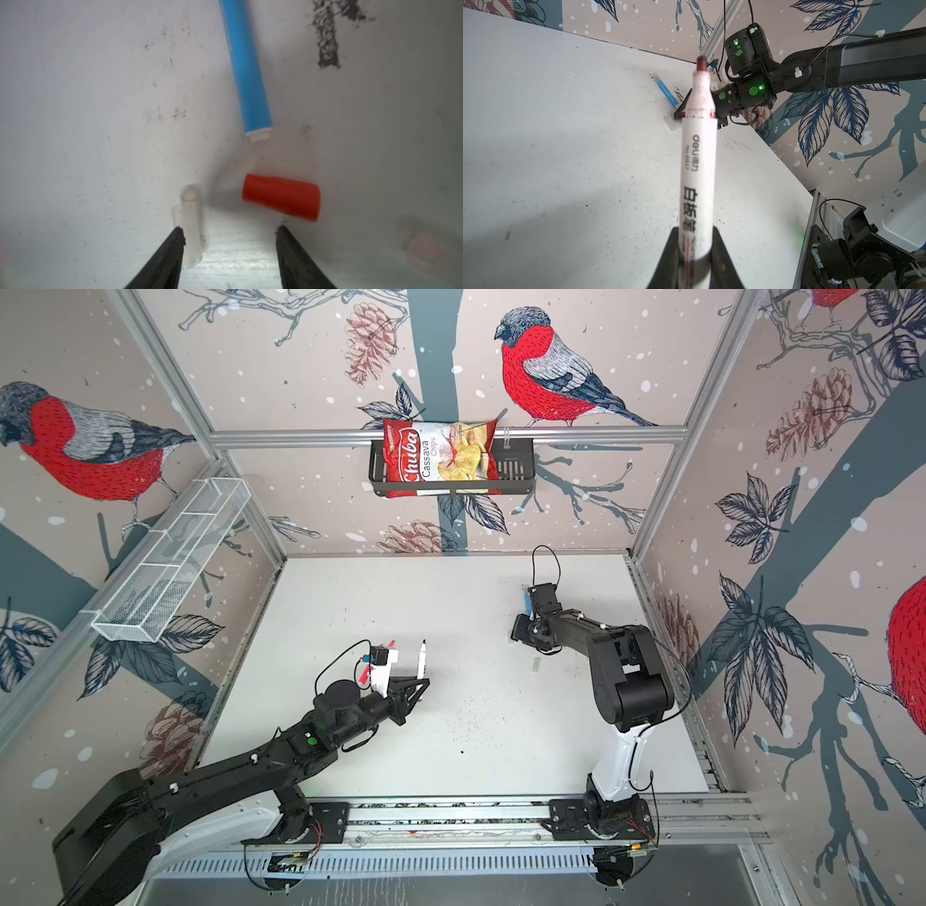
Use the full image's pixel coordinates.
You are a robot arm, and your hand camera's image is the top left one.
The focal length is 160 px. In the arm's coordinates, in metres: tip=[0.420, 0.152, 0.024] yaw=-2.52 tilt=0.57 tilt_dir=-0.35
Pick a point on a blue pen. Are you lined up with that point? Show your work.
Blue pen: at (247, 74)
Spot straight below the gripper: (235, 223)
Gap right in the picture ≈ 0.012 m
Gap up in the picture ≈ 0.084 m
Picture right, in the arm's axes = (cos(yaw), sin(yaw)) = (cos(-2.52), sin(-2.52)) = (-0.813, -0.582)
Picture up, in the arm's axes = (-sin(yaw), cos(yaw)) = (0.582, -0.813)
Move = gap right * picture right + gap up * picture up = 0.012 * (-0.813, -0.582) + 0.084 * (0.582, -0.813) = (0.039, -0.075) m
Target = tip + move = (0.420, 0.152) + (0.039, -0.075) = (0.459, 0.077) m
Distance to move = sqrt(0.039^2 + (-0.075)^2) = 0.085 m
Lined up (within 0.02 m)? 0.085 >= 0.02, so no
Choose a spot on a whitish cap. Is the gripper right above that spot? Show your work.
Whitish cap: at (190, 225)
Spot straight below the gripper: (235, 223)
Gap right in the picture ≈ -0.032 m
Gap up in the picture ≈ -0.005 m
Picture right, in the arm's axes = (cos(yaw), sin(yaw)) = (cos(-2.52), sin(-2.52)) = (-0.813, -0.582)
Picture up, in the arm's axes = (-sin(yaw), cos(yaw)) = (0.582, -0.813)
Move = gap right * picture right + gap up * picture up = -0.032 * (-0.813, -0.582) + (-0.005) * (0.582, -0.813) = (0.023, 0.023) m
Target = tip + move = (0.420, 0.152) + (0.023, 0.023) = (0.443, 0.175) m
Distance to move = sqrt(0.023^2 + 0.023^2) = 0.033 m
Lined up (within 0.02 m)? 0.033 >= 0.02, so no
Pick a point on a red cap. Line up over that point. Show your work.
Red cap: at (281, 197)
Spot straight below the gripper: (235, 223)
Gap right in the picture ≈ 0.029 m
Gap up in the picture ≈ 0.022 m
Picture right, in the arm's axes = (cos(yaw), sin(yaw)) = (cos(-2.52), sin(-2.52)) = (-0.813, -0.582)
Picture up, in the arm's axes = (-sin(yaw), cos(yaw)) = (0.582, -0.813)
Move = gap right * picture right + gap up * picture up = 0.029 * (-0.813, -0.582) + 0.022 * (0.582, -0.813) = (-0.011, -0.035) m
Target = tip + move = (0.420, 0.152) + (-0.011, -0.035) = (0.409, 0.117) m
Distance to move = sqrt((-0.011)^2 + (-0.035)^2) = 0.037 m
Already lined up (within 0.02 m)? 0.037 >= 0.02, so no
